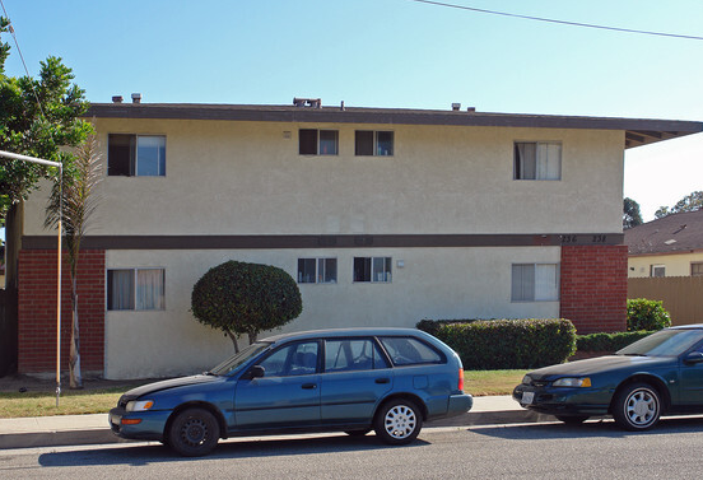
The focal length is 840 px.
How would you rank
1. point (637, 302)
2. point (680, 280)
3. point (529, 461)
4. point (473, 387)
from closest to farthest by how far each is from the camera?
point (529, 461) → point (473, 387) → point (637, 302) → point (680, 280)

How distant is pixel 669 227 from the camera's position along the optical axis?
125ft

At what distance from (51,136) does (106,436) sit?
20.5ft

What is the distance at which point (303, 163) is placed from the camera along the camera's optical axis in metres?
19.0

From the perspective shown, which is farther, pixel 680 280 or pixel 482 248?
pixel 680 280

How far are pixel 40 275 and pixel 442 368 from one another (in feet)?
33.8

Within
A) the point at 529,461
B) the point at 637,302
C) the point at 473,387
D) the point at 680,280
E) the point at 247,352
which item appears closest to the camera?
the point at 529,461

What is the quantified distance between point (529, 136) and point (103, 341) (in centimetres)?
1082

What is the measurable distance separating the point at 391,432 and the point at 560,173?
1165 cm

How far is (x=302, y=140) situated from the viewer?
19.1 meters

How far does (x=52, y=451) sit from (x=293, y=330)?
8665mm

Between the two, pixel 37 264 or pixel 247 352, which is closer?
pixel 247 352

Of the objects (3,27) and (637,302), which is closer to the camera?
(3,27)

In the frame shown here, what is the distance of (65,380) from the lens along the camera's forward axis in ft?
56.8

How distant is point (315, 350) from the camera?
34.3 ft

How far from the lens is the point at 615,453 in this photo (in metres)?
9.49

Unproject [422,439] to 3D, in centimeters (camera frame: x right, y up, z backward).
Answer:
(92, -259, -1094)

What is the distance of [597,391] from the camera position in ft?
36.9

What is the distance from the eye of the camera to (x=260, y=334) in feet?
60.5

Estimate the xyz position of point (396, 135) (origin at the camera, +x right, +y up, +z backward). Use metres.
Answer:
(1.05, 2.42, -19.55)

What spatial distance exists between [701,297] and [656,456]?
63.0 feet

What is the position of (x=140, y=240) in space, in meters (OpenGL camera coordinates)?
(-4.54, 0.00, -18.14)

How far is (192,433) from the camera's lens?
9719 millimetres
